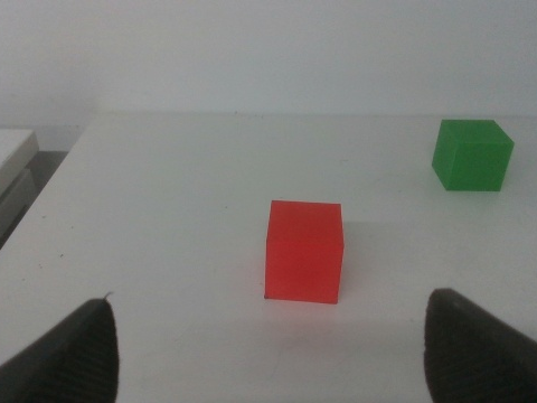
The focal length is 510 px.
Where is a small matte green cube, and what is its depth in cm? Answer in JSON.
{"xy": [472, 155], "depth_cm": 46.1}
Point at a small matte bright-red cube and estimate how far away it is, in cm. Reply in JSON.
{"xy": [304, 252], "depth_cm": 32.9}
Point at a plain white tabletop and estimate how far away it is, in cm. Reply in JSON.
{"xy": [177, 190], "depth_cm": 47.7}
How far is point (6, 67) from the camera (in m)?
0.607
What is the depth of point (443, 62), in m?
0.601
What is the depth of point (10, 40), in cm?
59.0
